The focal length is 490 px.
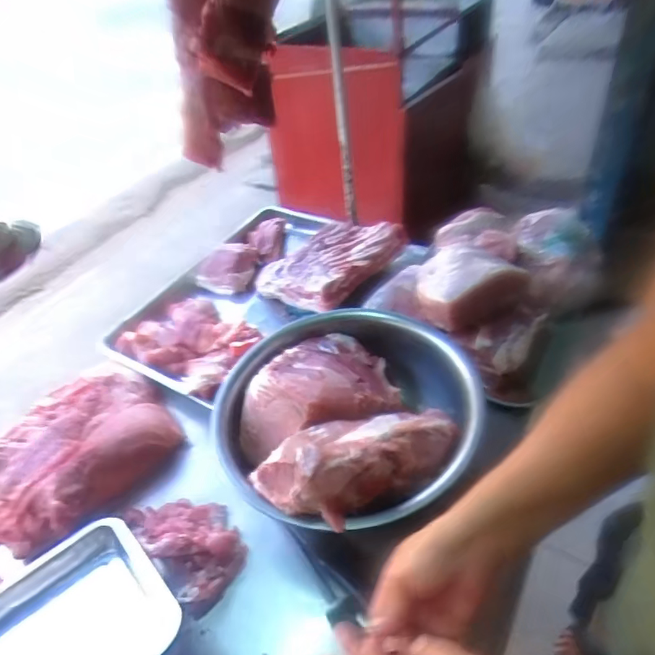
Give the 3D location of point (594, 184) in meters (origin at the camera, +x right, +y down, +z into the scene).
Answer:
(0.830, -0.444, 1.515)

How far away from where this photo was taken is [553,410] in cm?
43.9

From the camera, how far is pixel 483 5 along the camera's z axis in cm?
205.2

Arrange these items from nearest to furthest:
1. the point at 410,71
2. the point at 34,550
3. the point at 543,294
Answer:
1. the point at 34,550
2. the point at 543,294
3. the point at 410,71

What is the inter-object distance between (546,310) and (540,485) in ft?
1.728

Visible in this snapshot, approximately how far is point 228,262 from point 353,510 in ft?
2.255

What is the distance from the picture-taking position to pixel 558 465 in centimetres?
40.3

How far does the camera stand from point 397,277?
940 mm

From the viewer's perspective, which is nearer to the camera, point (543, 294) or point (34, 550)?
point (34, 550)

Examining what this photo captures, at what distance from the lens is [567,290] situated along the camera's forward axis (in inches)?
34.97

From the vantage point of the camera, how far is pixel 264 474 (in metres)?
0.592

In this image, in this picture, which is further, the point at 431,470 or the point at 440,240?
the point at 440,240

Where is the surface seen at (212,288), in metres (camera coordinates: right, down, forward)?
(-0.263, -0.090, 1.108)

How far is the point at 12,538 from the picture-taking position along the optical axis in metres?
0.685

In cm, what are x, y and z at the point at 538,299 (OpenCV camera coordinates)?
(37.2, -4.9, 85.7)

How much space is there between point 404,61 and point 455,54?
43.6 centimetres

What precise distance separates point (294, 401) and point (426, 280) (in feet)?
1.055

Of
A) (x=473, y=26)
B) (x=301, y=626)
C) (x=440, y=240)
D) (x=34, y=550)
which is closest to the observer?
(x=301, y=626)

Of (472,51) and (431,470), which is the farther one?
(472,51)

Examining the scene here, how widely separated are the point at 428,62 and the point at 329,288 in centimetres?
129.9

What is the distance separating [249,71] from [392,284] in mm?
430

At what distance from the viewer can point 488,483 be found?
419mm

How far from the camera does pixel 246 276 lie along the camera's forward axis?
1094 millimetres
